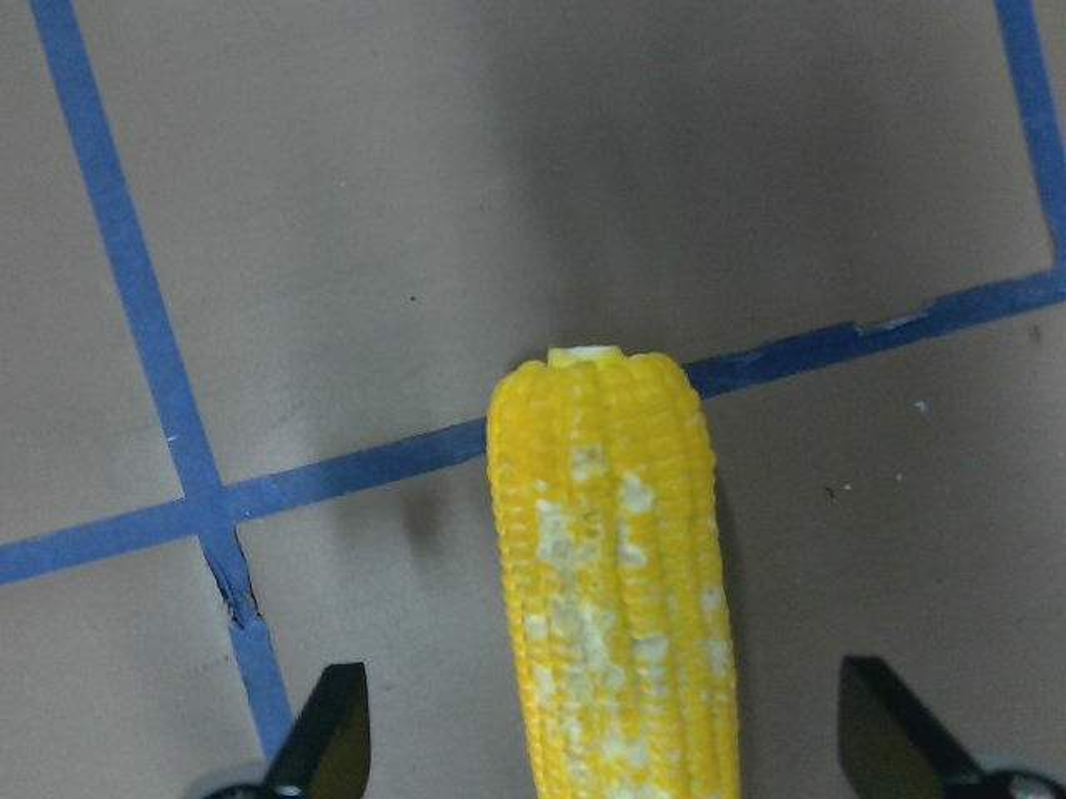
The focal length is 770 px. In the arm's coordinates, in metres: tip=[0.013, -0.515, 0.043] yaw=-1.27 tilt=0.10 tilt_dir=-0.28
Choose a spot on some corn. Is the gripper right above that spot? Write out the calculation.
Corn: at (607, 565)
Going straight down, the gripper lands at: (597, 679)
Offset right in the image ≈ 0.002 m
Offset up in the image ≈ 0.024 m
Image right, in the arm's axes = (cos(yaw), sin(yaw)) = (cos(-1.27), sin(-1.27)) = (0.296, -0.955)
Image up, in the arm's axes = (-sin(yaw), cos(yaw)) = (0.955, 0.296)
Move = offset right · image right + offset up · image up = 0.002 · (0.296, -0.955) + 0.024 · (0.955, 0.296) = (0.024, 0.005) m
Goal = tip + move = (0.013, -0.515) + (0.024, 0.005) = (0.037, -0.510) m
Length of the move = √(0.024² + 0.005²) = 0.025 m
Lined up (within 0.02 m)? 0.025 ≥ 0.02, so no
